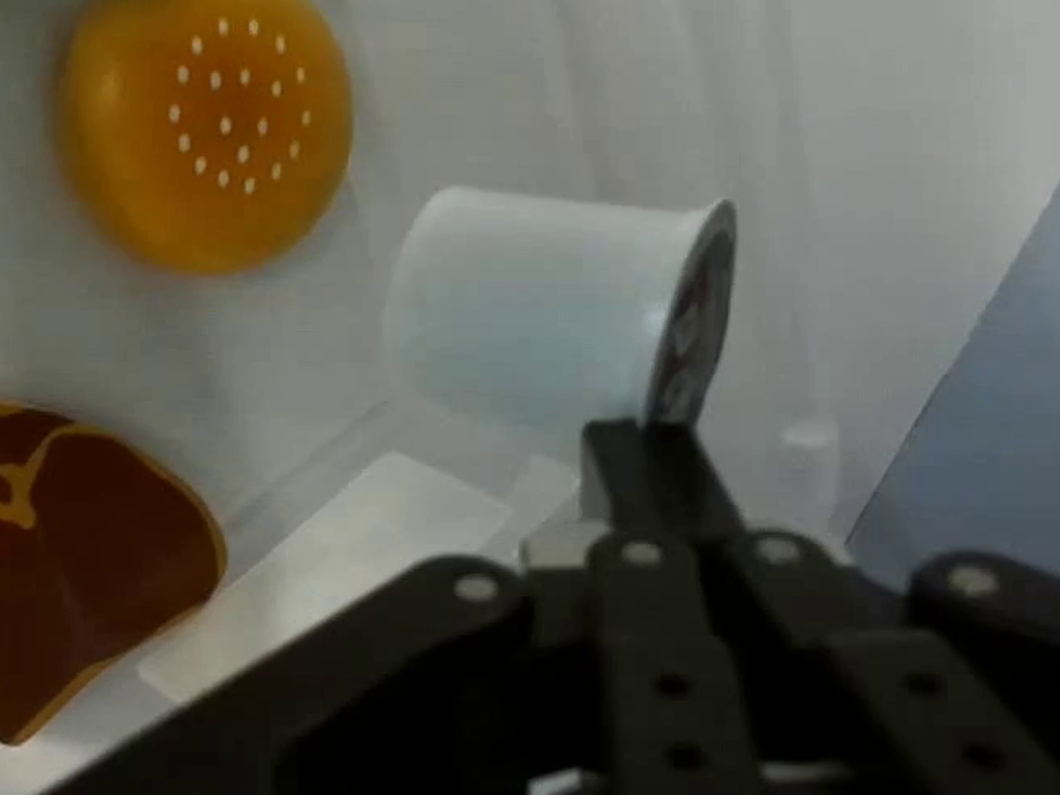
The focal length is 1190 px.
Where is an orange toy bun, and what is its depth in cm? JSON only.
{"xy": [207, 111], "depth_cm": 25.1}
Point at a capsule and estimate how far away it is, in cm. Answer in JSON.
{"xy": [525, 308], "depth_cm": 17.9}
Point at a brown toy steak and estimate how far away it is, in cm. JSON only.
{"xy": [36, 544], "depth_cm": 24.7}
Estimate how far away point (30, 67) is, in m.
0.24
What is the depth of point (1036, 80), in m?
0.59
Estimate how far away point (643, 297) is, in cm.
17.0
